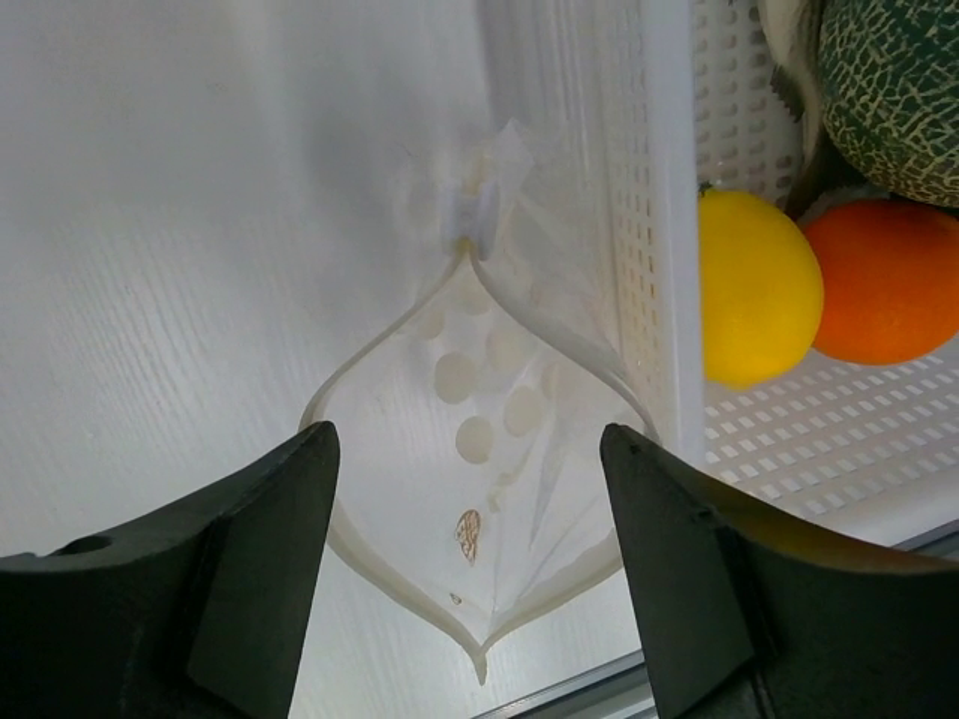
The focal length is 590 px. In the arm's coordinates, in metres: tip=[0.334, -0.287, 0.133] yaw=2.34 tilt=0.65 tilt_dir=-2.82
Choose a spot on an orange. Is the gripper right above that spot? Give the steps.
Orange: pixel (887, 253)
Spot straight below the gripper: (392, 334)
Error right in the picture ~ 0.199 m
Error up in the picture ~ 0.040 m
Picture right, in the arm's axes = (cos(yaw), sin(yaw)) = (cos(2.34), sin(2.34)) = (-0.696, 0.718)
Picture up, in the arm's axes = (-sin(yaw), cos(yaw)) = (-0.718, -0.696)
Move = error right * picture right + error up * picture up = 0.199 * (-0.696, 0.718) + 0.040 * (-0.718, -0.696) = (-0.167, 0.115) m
Goal = tip + move = (0.334, -0.287) + (-0.167, 0.115) = (0.167, -0.172) m
Length of the move = sqrt((-0.167)**2 + 0.115**2) = 0.203 m
Lined up (within 0.02 m)? 0.203 >= 0.02, so no
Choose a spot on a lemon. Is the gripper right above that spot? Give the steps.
Lemon: pixel (760, 276)
Spot straight below the gripper: (392, 334)
Error right in the picture ~ 0.136 m
Error up in the picture ~ 0.031 m
Picture right, in the arm's axes = (cos(yaw), sin(yaw)) = (cos(2.34), sin(2.34)) = (-0.696, 0.718)
Picture up, in the arm's axes = (-sin(yaw), cos(yaw)) = (-0.718, -0.696)
Move = error right * picture right + error up * picture up = 0.136 * (-0.696, 0.718) + 0.031 * (-0.718, -0.696) = (-0.117, 0.076) m
Goal = tip + move = (0.334, -0.287) + (-0.117, 0.076) = (0.217, -0.211) m
Length of the move = sqrt((-0.117)**2 + 0.076**2) = 0.140 m
Lined up (within 0.02 m)? 0.140 >= 0.02, so no
